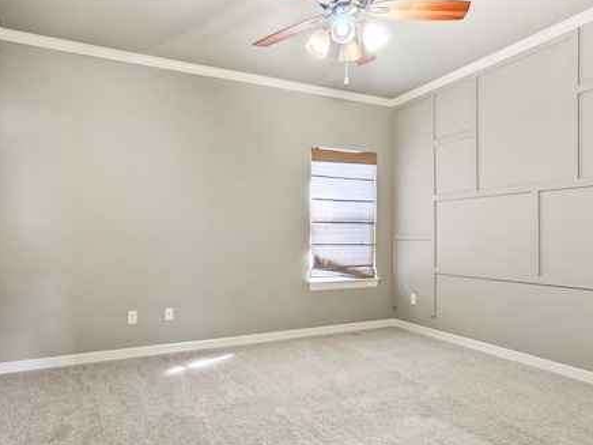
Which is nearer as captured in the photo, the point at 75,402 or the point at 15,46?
the point at 75,402

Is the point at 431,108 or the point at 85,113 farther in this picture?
the point at 431,108

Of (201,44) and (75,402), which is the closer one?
(75,402)

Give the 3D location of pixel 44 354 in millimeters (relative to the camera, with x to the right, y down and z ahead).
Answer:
(-2144, 1127, 3480)

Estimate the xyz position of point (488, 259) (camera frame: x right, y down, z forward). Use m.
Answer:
(1.86, 0.36, 3.95)

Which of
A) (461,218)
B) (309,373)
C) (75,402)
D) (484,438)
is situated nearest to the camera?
(484,438)

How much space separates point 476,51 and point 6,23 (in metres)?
4.00

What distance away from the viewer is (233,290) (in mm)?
4233

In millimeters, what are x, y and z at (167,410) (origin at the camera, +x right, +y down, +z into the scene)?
(-833, 1221, 2634)

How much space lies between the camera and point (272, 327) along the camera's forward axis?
174 inches

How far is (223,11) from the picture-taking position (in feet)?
10.4

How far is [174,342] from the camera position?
13.0 feet

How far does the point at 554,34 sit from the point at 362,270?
2.93 meters

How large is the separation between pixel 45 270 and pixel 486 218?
4033 mm

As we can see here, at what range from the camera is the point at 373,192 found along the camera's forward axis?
508 centimetres

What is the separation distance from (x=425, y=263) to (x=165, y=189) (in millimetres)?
2923

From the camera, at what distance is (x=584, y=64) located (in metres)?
3.23

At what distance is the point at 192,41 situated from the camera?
365 cm

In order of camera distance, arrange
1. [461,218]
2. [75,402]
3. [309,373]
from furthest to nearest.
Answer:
[461,218] > [309,373] > [75,402]

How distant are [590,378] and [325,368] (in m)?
2.05

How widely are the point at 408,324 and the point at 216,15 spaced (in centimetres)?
380

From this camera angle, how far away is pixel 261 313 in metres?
4.36

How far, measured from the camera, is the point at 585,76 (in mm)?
3215
